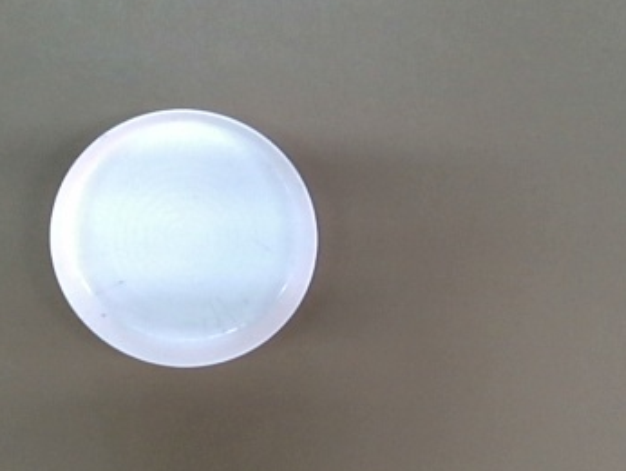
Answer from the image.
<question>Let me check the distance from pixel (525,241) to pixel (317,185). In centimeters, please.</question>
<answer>about 16.6 centimeters</answer>
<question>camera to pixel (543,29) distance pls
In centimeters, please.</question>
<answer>about 50.5 centimeters</answer>
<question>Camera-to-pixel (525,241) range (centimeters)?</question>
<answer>about 54.1 centimeters</answer>
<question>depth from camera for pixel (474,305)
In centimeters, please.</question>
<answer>about 54.7 centimeters</answer>
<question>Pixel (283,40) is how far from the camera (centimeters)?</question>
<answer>about 48.1 centimeters</answer>
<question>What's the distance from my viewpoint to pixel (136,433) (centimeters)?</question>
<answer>about 53.3 centimeters</answer>
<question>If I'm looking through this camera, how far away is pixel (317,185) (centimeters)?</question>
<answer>about 50.8 centimeters</answer>
